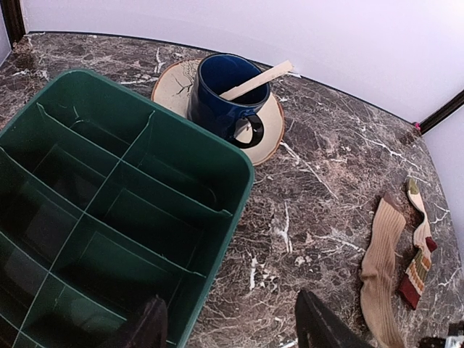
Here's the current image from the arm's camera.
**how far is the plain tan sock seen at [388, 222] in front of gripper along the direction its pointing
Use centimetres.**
roughly 26.6cm

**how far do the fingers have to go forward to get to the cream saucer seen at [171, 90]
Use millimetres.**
roughly 297mm

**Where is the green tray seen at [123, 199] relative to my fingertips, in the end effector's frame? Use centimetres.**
left: 11.7cm; down: 4.8cm; forward: 16.9cm

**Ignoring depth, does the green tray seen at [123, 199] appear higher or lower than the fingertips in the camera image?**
higher

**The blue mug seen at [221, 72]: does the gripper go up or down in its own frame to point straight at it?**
up

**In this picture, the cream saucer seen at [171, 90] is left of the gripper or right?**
left

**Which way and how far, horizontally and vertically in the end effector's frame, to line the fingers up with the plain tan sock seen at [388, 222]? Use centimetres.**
right: 30.8cm; down: 16.1cm

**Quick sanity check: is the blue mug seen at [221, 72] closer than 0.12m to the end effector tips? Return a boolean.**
false

